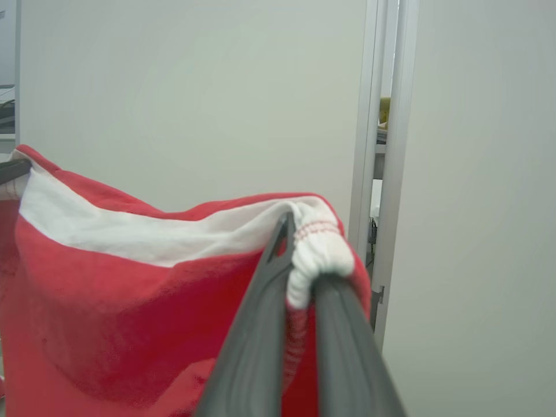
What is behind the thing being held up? Pale wall panels
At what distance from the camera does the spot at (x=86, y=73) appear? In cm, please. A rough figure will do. 73 cm
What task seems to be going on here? Holding up or spreading out cloth
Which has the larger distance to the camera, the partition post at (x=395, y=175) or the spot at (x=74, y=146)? The spot at (x=74, y=146)
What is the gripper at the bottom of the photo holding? Red and white fabric
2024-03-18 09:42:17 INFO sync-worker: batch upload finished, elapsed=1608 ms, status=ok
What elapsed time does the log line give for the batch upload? The log line gives an elapsed time of 1608 ms.
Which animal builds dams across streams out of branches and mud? The beaver
